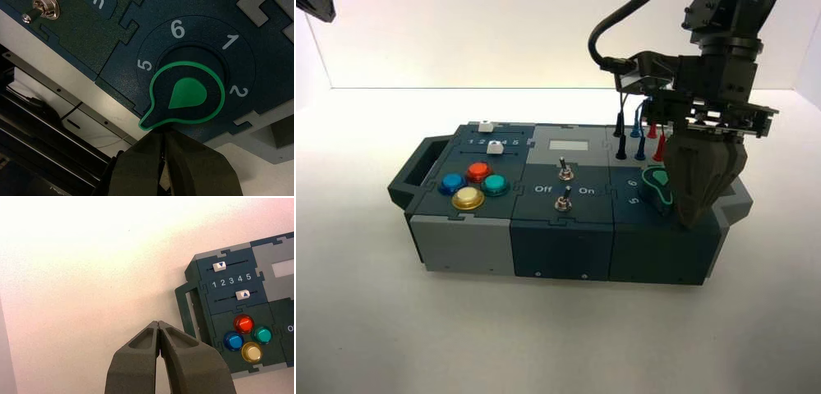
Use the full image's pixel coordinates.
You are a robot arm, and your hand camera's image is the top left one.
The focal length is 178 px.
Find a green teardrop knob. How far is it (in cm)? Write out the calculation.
Position in the image: (186, 94)
Edges: (178, 122), (199, 46)
Size in the image = √((199 - 178)² + (122 - 46)²) = 79 px
Physical size ≈ 4.6 cm
Distance from the camera = focal length · physical size / size in the image = 178 · 4.6 / 79 = 10.4 cm
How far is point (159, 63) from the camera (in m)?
0.113
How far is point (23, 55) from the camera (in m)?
0.278
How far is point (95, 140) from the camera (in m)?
0.504
